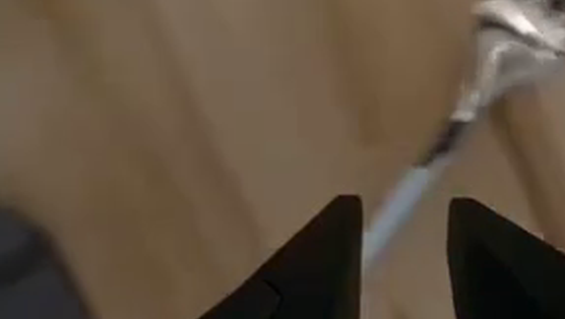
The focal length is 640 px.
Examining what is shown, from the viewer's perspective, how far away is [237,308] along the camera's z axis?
6.8 cm

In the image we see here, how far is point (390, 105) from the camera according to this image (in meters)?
0.14

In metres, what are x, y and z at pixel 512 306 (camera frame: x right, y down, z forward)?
(0.027, 0.017, 0.074)

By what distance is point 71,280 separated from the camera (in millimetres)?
166

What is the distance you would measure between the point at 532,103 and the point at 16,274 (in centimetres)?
12.7

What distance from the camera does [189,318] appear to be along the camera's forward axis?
0.16 m

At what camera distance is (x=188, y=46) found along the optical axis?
14.6 cm

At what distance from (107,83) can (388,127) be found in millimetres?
66

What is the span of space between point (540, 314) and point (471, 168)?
76mm

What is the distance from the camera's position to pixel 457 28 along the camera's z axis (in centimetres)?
13.3

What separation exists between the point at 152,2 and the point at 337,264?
9.0 centimetres

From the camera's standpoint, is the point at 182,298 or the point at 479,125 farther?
the point at 182,298

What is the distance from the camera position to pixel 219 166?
151 millimetres

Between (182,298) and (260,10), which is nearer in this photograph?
(260,10)

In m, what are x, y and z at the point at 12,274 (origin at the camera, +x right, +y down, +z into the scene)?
(-0.064, 0.027, 0.162)

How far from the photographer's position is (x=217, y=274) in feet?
0.52

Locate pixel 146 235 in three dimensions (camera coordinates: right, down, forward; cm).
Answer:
(-3.2, 1.8, 15.9)

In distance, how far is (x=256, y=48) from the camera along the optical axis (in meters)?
0.14

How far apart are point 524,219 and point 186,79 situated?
0.273ft

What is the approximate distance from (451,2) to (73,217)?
4.04 inches
